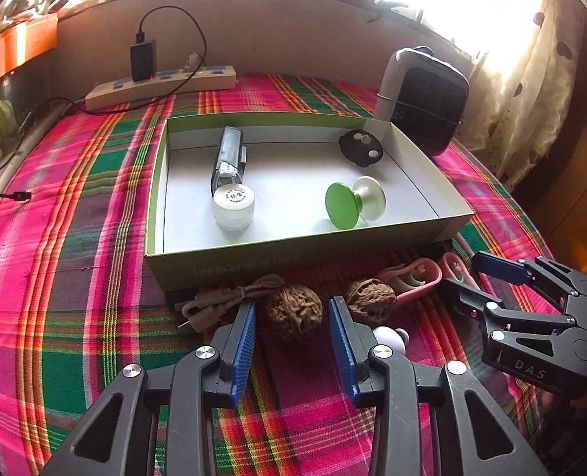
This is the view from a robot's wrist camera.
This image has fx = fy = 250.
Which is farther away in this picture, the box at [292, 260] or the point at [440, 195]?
point at [440, 195]
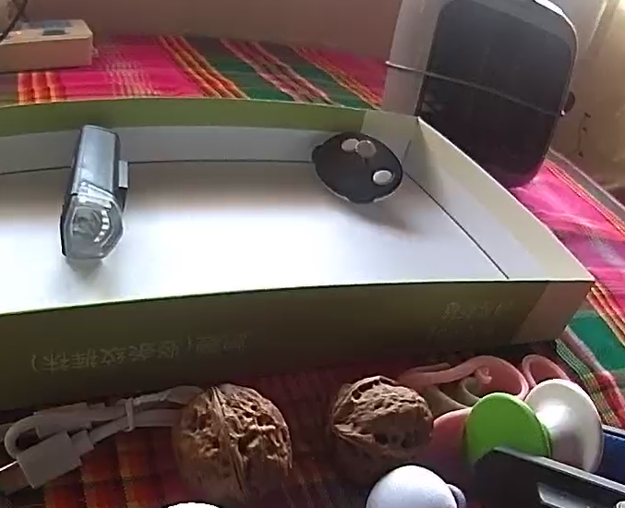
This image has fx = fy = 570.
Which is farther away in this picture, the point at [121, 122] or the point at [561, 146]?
point at [561, 146]
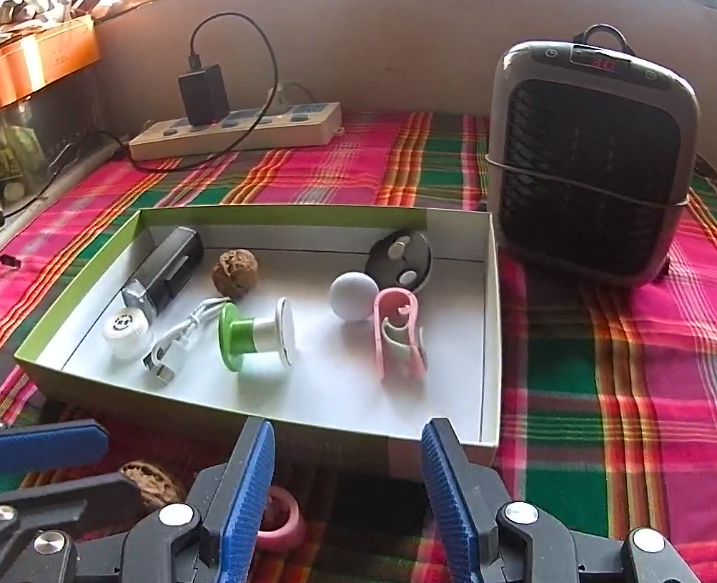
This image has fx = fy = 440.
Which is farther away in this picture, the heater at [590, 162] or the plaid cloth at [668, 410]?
heater
